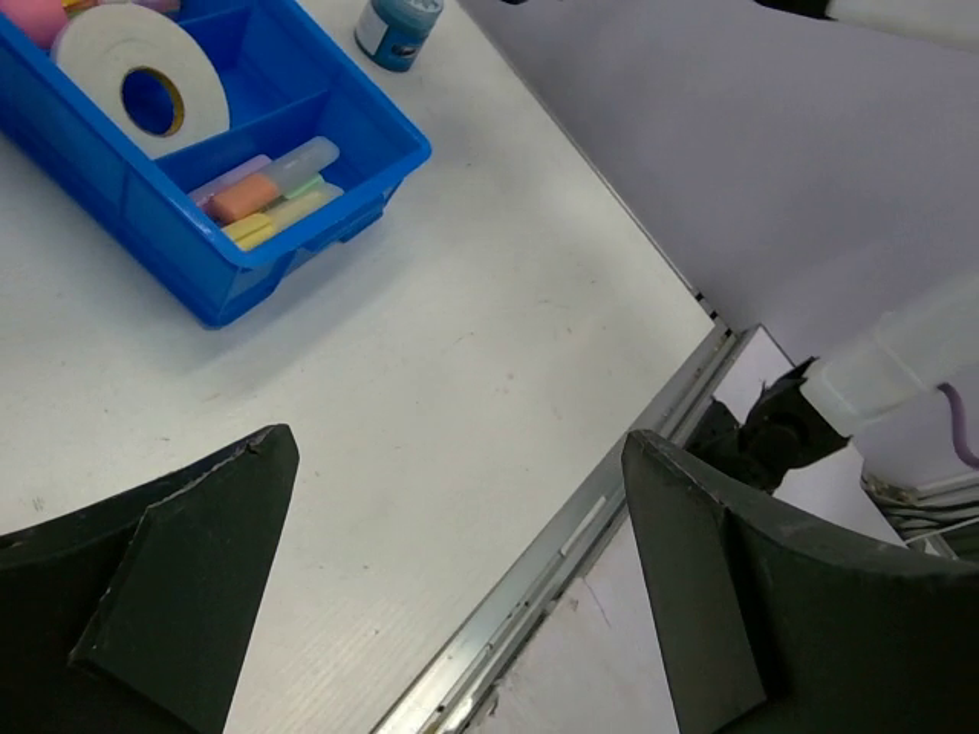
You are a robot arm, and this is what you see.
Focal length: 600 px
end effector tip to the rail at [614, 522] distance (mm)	382
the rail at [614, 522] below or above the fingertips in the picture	below
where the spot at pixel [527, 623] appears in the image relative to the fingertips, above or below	below
